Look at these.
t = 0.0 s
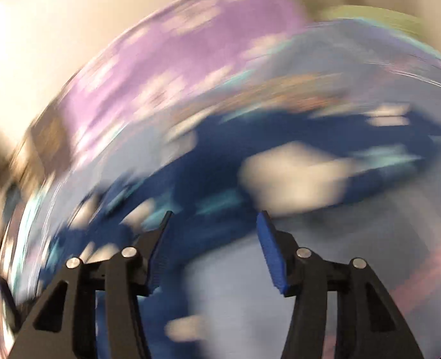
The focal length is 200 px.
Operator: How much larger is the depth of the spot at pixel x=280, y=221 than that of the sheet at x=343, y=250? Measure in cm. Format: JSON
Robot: {"estimate_cm": 4.5}
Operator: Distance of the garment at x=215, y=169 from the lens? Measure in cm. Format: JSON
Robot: {"estimate_cm": 18.8}
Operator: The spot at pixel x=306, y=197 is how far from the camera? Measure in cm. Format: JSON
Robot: {"estimate_cm": 14.2}
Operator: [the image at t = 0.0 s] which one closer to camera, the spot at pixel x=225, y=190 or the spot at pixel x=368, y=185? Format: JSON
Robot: {"estimate": "spot at pixel x=368, y=185"}
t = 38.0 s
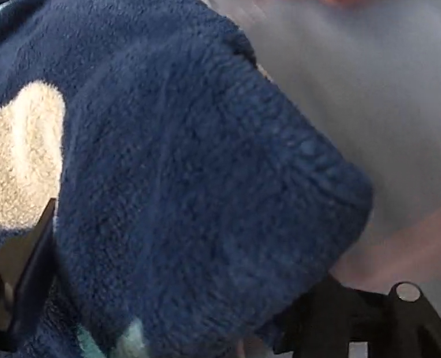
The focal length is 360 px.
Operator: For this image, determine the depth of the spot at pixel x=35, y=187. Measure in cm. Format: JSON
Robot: {"estimate_cm": 10.7}
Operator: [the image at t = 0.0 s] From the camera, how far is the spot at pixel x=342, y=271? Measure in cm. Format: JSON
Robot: {"estimate_cm": 6.7}
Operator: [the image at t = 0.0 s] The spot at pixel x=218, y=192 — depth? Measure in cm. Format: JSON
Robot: {"estimate_cm": 18.7}
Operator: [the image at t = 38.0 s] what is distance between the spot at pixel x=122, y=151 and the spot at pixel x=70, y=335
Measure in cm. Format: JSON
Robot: {"estimate_cm": 5.9}
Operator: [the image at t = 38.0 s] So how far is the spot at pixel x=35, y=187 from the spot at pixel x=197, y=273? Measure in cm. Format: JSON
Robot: {"estimate_cm": 6.5}
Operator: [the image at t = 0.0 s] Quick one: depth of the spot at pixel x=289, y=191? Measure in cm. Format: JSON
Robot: {"estimate_cm": 15.0}
